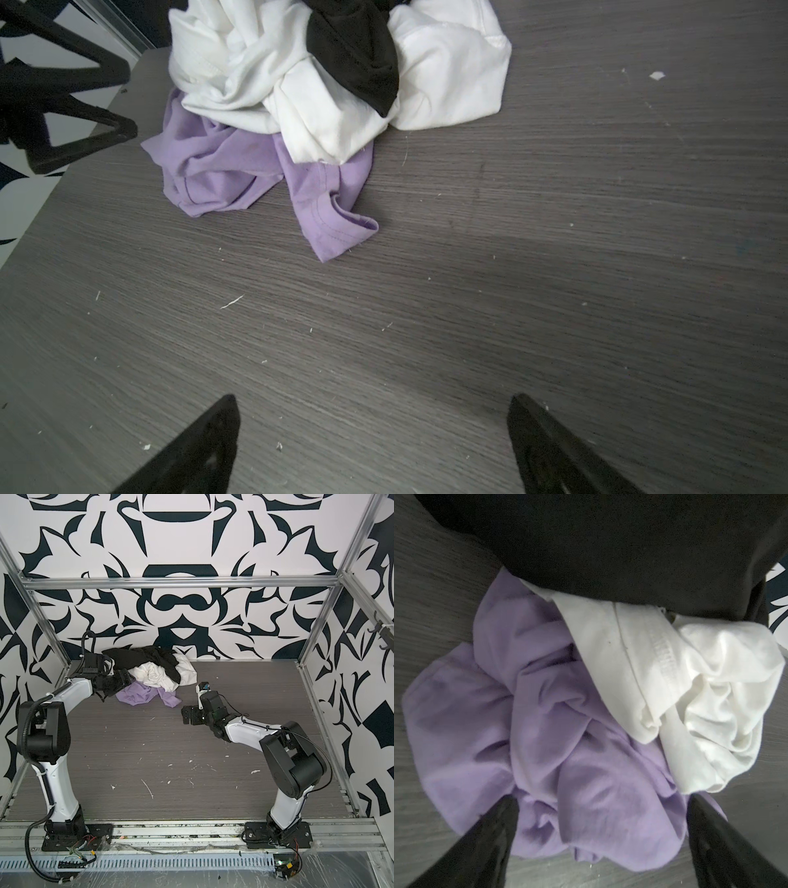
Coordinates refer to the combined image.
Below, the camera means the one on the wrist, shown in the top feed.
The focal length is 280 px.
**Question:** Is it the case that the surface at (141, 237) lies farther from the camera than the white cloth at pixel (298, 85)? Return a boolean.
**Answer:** true

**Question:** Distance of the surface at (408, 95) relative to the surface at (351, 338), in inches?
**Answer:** roughly 7.1 inches

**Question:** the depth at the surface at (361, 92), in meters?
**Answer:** roughly 0.194 meters

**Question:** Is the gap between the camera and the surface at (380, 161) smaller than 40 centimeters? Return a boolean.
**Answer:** true

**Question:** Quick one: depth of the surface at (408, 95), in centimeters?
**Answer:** roughly 22.0 centimeters

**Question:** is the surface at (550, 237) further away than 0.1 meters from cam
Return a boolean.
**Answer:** true

